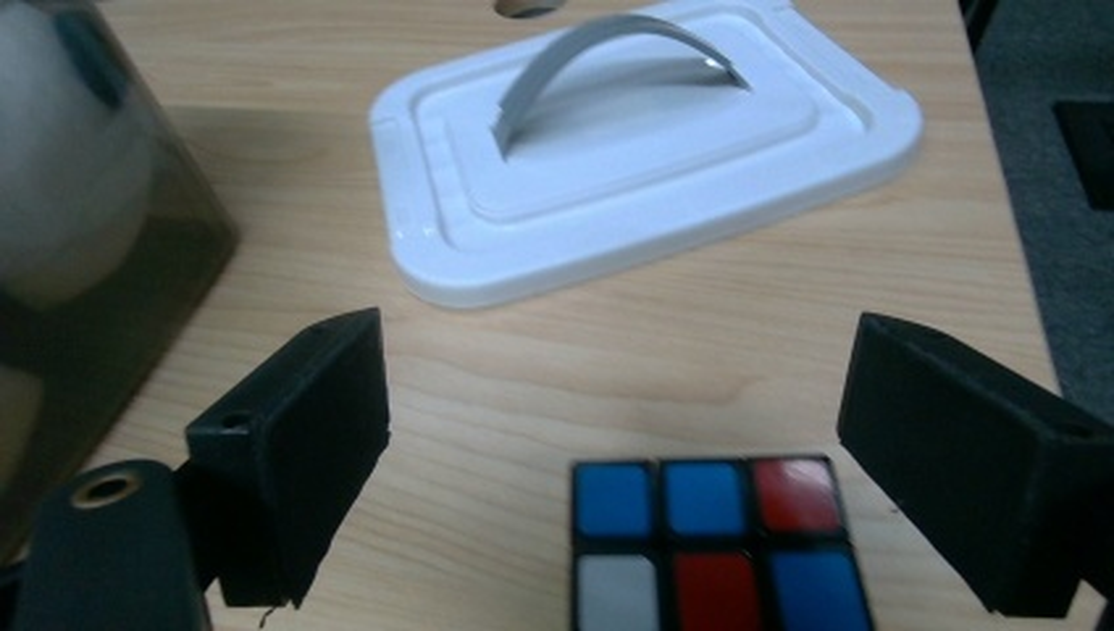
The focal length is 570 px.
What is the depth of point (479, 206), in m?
0.251
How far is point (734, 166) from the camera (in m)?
0.249
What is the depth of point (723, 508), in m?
0.116
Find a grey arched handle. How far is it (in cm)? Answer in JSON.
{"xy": [608, 27], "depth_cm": 25.0}
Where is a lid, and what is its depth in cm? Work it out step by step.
Position in the image: (608, 143)
Opposite edges: (385, 208), (865, 71)
Span in the image = √((865 - 385)² + (208 - 71)²) = 499 px
Actual span ≈ 23.5 cm
Depth = focal length · actual span / span in the image = 570 · 23.5 / 499 = 26.8 cm
